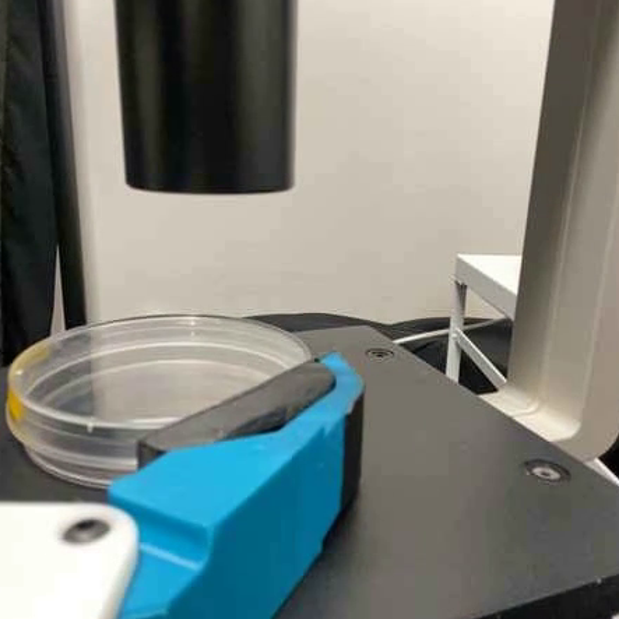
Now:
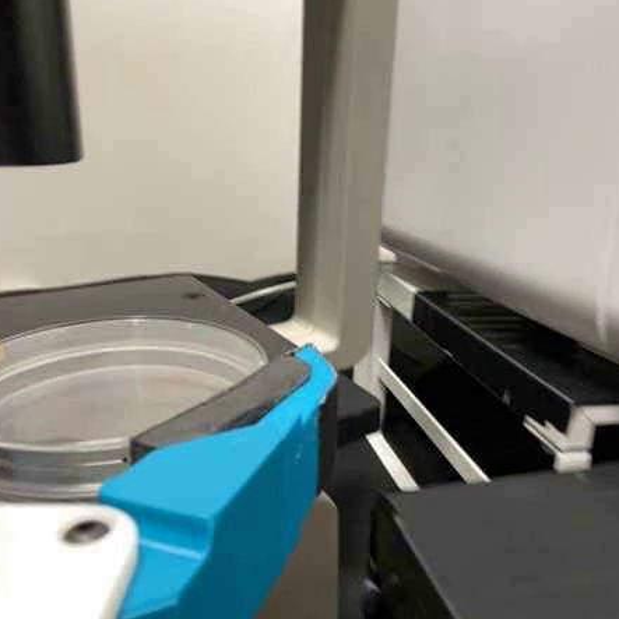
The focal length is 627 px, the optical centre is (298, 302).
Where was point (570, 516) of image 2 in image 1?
out of view
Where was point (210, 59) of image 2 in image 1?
[362, 91]
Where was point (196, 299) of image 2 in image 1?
[385, 358]
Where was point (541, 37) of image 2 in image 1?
out of view
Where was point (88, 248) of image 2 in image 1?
[230, 279]
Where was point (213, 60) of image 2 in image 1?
[365, 93]
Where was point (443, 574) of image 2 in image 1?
out of view
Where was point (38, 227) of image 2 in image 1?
[184, 257]
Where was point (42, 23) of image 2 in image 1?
[268, 11]
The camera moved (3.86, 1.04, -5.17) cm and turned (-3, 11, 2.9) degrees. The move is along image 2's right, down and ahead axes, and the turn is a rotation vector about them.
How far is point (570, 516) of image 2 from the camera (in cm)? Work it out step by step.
In image 1: out of view, so can't triangulate
Estimated depth ≈ 20.4 cm
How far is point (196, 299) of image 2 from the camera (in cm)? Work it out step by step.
In image 1: (385, 358)
Lens distortion: small
With the camera's turn undone = (385, 358) rotated by (3, -11, -2.9) degrees = (266, 323)
Parallax in x = 266 − 196 = 70 px
Pixels from centre = 266 − 298 = -32 px
Depth = (focal length × move right − pixels from centre × move ahead) ÷ parallax = (627 × 3.86 − (-32) × (-5.17)) ÷ 70 = (2420.22 − 165.44) ÷ 70 = 2254.78 ÷ 70 = 32.2 cm
